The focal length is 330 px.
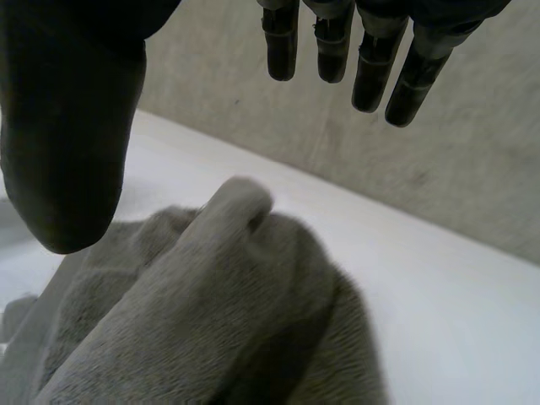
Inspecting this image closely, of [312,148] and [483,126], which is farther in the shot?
[312,148]

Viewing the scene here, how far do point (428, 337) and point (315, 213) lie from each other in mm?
242

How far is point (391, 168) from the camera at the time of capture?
0.627 metres

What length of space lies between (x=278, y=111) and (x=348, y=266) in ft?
1.324

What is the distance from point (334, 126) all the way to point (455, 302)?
0.384 metres

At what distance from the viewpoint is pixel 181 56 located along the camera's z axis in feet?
2.629

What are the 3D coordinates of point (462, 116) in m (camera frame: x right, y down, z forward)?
(0.327, -0.138, 0.550)

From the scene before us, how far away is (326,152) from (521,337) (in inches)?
17.03

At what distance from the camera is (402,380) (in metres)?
0.299

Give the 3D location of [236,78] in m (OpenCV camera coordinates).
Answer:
(-0.068, -0.272, 0.741)

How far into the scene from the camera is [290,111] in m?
0.699

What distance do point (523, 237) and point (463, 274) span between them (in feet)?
0.568

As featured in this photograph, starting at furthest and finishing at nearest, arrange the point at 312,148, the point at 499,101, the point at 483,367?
the point at 312,148 > the point at 499,101 > the point at 483,367

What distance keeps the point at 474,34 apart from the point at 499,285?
15.12 inches

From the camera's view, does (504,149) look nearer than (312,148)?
Yes

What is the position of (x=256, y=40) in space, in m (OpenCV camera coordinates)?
(-0.023, -0.336, 0.696)

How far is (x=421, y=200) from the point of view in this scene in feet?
2.017

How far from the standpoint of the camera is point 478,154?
552 mm

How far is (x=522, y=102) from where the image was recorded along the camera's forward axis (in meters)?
0.508

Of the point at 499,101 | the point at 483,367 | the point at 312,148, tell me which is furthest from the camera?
the point at 312,148

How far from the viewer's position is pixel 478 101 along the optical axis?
1.753 ft

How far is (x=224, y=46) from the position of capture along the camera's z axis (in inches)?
29.01

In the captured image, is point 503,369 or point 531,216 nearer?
point 503,369
